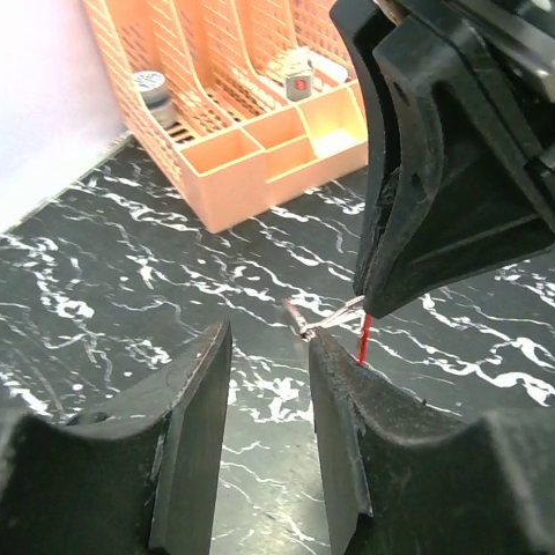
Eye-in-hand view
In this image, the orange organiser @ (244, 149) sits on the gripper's left.
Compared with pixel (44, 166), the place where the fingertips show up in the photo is lower.
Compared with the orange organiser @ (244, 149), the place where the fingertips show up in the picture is lower.
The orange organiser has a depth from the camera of 0.554 m.
